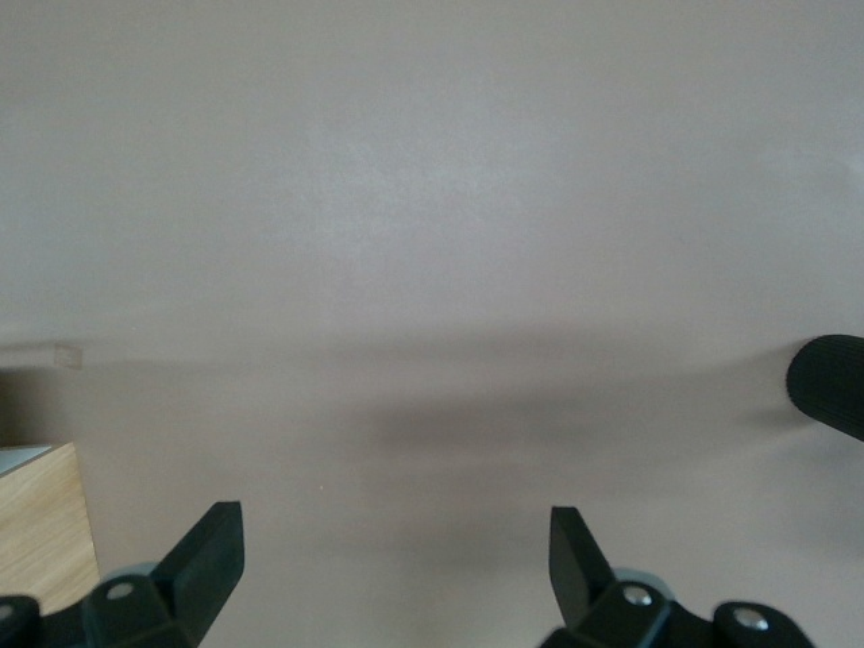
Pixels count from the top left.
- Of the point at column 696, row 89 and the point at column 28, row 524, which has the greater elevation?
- the point at column 28, row 524
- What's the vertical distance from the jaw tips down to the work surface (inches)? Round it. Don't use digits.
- fifteen inches
